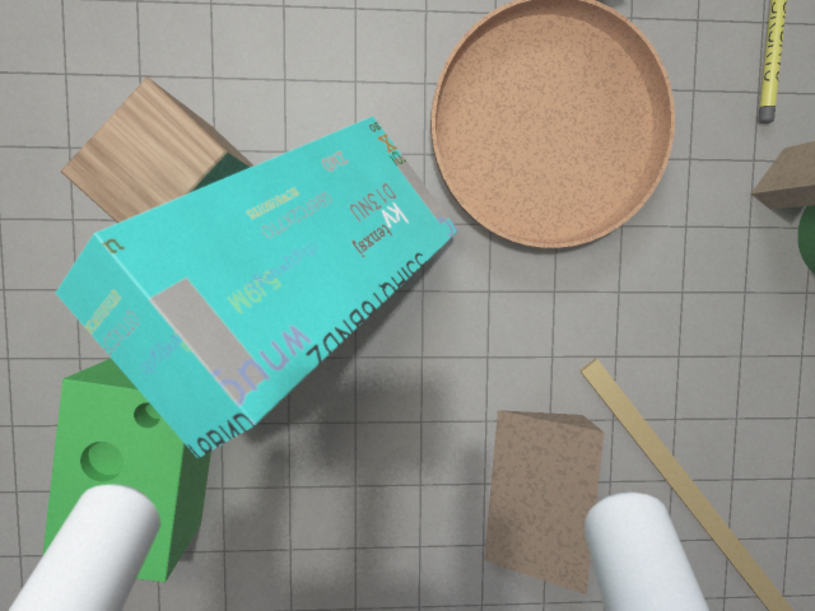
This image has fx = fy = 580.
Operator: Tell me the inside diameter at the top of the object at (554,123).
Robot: 13cm
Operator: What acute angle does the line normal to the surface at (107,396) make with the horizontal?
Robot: 90 deg
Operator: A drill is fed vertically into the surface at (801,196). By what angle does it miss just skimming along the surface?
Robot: 0 deg
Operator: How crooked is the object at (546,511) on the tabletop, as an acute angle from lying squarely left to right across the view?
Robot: 86 deg
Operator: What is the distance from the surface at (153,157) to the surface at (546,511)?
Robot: 28cm
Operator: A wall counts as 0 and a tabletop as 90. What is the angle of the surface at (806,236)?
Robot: 7 deg
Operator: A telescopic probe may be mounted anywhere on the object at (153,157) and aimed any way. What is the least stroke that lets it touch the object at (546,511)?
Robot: 19cm
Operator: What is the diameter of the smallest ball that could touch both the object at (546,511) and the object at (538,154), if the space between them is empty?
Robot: 10cm
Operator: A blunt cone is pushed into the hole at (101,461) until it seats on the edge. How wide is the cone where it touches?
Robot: 2cm
